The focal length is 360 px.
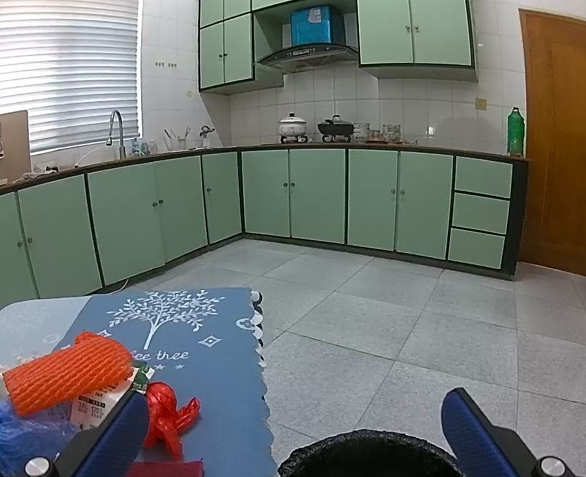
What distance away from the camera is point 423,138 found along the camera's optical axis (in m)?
2.506

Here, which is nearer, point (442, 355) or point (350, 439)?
point (350, 439)

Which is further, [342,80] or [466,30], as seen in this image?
[342,80]

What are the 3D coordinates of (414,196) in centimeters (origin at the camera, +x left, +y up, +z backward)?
(-76.5, 28.5, -215.5)

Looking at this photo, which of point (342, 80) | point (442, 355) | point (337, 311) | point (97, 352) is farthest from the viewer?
point (342, 80)

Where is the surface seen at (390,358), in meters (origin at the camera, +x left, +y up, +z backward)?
(-0.371, -0.443, -1.236)

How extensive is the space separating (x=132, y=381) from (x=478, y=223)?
6.963 feet

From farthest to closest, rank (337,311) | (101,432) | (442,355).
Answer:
(337,311)
(442,355)
(101,432)

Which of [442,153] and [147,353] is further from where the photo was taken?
[442,153]

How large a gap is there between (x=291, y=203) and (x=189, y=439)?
2.410 meters

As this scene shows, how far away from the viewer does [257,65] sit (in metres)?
2.670

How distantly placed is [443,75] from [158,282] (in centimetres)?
240.1

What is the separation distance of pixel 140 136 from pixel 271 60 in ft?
3.871

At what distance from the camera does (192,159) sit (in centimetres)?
237.9

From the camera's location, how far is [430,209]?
2.117m

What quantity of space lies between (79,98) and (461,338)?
2727mm

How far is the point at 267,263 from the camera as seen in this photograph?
233.2 centimetres

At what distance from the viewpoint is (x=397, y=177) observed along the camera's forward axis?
2189 mm

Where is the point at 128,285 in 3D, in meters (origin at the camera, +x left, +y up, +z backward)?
(1.027, -0.266, -2.023)

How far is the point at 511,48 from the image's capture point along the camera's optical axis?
1.963 m

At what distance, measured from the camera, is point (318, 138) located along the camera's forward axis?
9.447ft

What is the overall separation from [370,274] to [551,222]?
1.494 m

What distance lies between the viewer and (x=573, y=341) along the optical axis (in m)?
1.212
